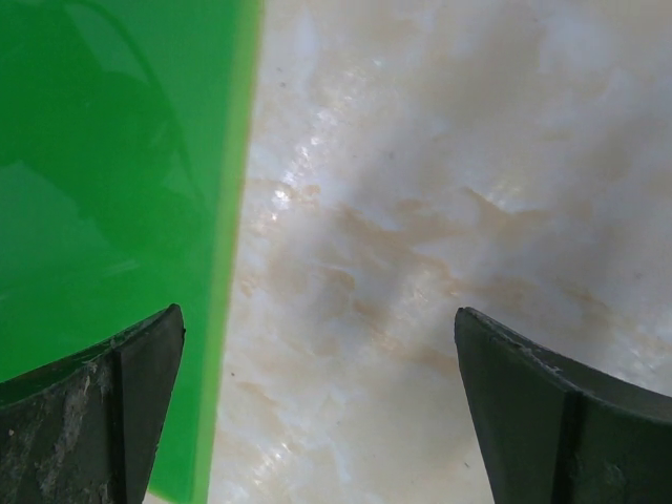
point (x=207, y=212) vs point (x=499, y=145) closest: point (x=499, y=145)
which nearer the folder at (x=75, y=179) vs point (x=243, y=205): point (x=243, y=205)
range to point (x=615, y=234): 13.5 centimeters
distant one of point (x=509, y=27), point (x=151, y=62): point (x=151, y=62)
distance camera to point (x=419, y=198): 15.8 centimeters
estimated 3D distance, the folder at (x=75, y=179) to point (x=499, y=145): 20.2 centimeters
point (x=509, y=27) ↔ point (x=207, y=212) distance: 13.4 centimeters
